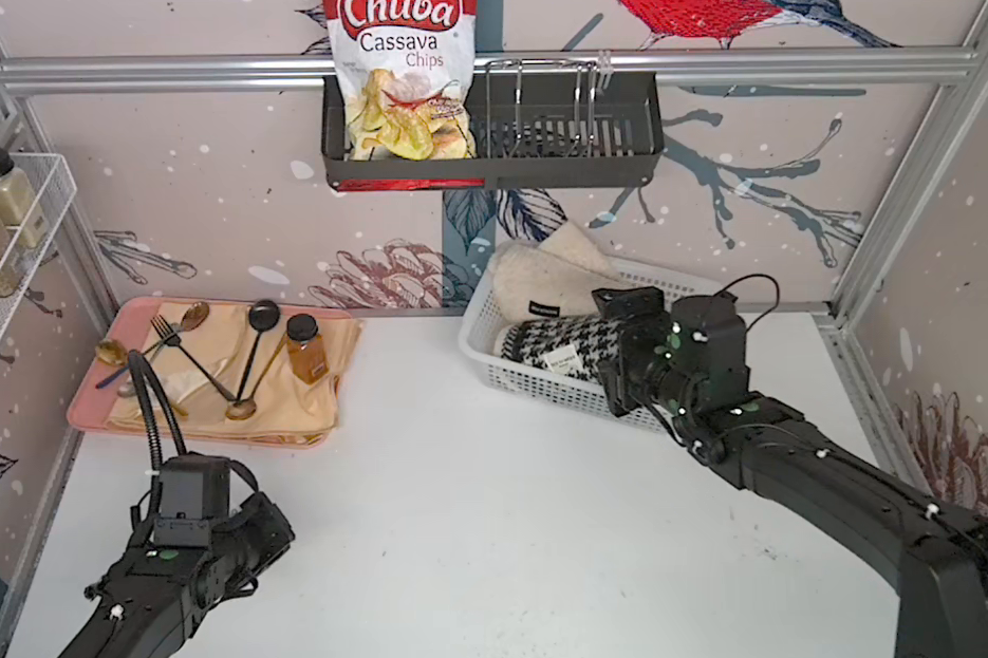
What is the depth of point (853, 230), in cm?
120.3
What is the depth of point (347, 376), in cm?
114.7
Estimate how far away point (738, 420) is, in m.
0.674
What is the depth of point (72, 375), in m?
1.168
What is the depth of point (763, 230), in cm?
119.6
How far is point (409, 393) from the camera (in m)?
1.116
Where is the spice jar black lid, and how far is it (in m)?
(0, 188), 0.816 m
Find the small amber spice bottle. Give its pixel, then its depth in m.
(308, 361), 1.099 m
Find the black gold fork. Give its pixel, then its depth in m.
(163, 330), 1.203 m
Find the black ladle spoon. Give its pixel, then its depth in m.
(264, 316), 1.216 m
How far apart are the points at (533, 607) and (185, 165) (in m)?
0.766
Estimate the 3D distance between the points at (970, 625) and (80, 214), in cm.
114.2
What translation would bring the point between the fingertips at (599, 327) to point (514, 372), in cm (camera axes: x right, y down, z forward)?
-8.6, 5.2, 14.9
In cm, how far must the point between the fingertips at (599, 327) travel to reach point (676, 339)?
19.9
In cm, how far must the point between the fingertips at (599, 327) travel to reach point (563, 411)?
20.6
